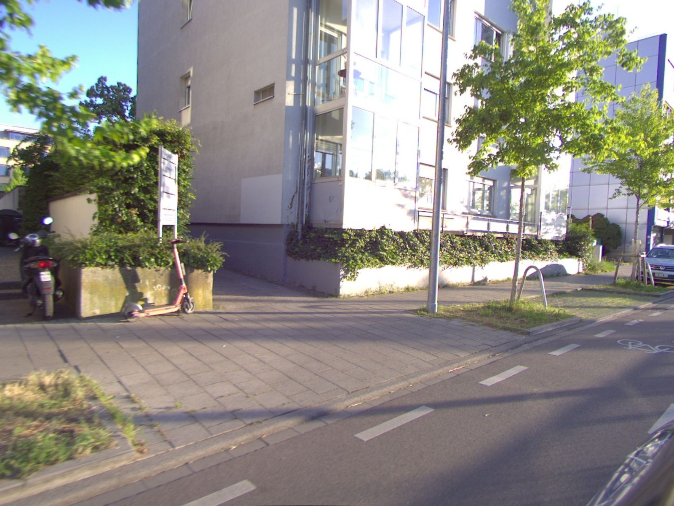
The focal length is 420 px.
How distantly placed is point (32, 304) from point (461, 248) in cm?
1113

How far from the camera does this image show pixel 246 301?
26.2ft

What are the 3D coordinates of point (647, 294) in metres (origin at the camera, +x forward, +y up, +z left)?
(13.81, -1.23, -9.61)

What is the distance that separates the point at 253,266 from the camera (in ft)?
38.1

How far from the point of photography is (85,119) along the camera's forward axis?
252 cm

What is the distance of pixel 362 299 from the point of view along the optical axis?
9.03 metres

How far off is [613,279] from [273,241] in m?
13.9

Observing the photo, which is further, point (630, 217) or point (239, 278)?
point (630, 217)

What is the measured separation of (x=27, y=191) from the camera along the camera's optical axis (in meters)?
11.9

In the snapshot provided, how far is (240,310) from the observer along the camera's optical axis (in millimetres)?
7111

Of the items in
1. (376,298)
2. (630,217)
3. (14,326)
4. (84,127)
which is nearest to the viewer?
(84,127)

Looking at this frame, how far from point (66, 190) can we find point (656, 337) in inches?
497

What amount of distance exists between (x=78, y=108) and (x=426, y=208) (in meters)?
13.2

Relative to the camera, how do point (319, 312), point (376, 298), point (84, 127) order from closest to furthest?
point (84, 127) → point (319, 312) → point (376, 298)

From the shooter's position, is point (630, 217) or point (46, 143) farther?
point (630, 217)

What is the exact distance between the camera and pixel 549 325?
300 inches

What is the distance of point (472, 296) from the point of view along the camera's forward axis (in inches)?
404

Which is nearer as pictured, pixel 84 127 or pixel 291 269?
pixel 84 127

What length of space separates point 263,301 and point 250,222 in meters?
4.31

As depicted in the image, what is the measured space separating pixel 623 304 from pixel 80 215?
527 inches

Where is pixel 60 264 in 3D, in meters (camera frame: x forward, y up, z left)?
(5.85, -0.16, 4.06)

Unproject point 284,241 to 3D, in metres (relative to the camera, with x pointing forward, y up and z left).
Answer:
(10.68, 0.28, 1.37)

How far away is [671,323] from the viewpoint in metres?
8.83
